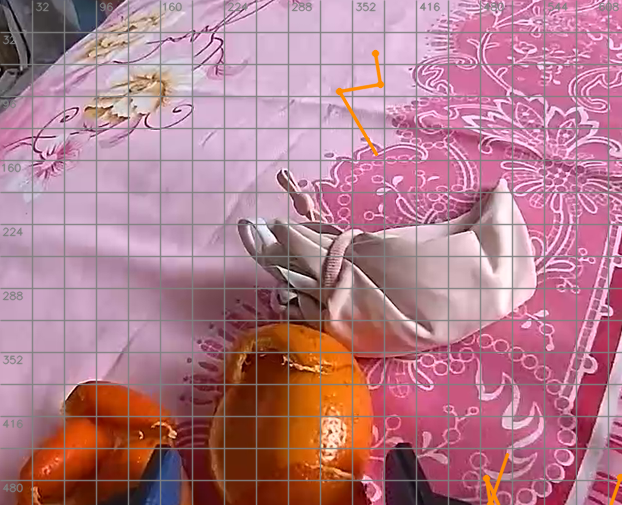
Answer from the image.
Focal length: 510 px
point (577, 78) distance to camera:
23 cm.
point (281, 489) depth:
11 cm.
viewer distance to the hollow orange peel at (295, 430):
11 cm.
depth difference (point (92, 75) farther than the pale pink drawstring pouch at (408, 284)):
23 cm.
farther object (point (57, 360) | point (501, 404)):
Point (57, 360).
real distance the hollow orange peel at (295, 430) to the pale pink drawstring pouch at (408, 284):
6 cm.
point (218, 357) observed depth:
18 cm.
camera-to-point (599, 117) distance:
21 cm.
